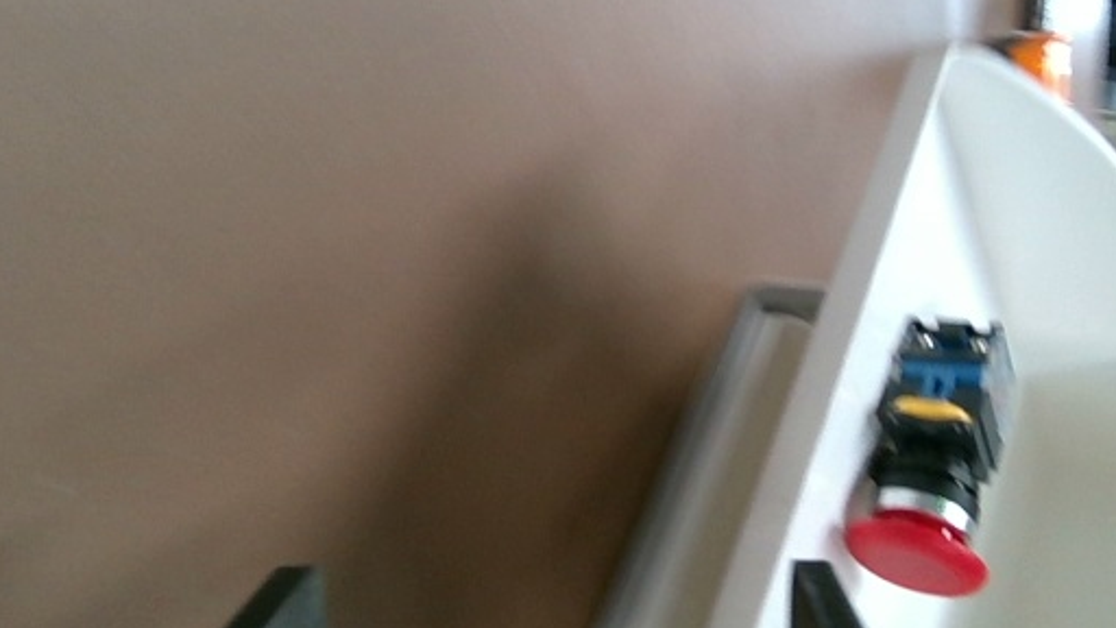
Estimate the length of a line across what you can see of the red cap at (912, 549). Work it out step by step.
Real size ≈ 4.0 cm
Edge pixels: (849, 528), (987, 574)
Size in pixels = √((987 - 849)² + (574 - 528)²) = 145 px
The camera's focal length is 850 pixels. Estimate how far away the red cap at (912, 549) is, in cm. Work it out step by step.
Distance = focal length · real size / size in pixels = 850 · 4.0 / 145 = 23.4 cm
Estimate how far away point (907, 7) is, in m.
0.634
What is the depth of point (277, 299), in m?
0.257
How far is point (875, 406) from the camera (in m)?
0.250
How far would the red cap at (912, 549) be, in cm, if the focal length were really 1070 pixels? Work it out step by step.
Distance = focal length · real size / size in pixels = 1070 · 4.0 / 145 = 29.5 cm
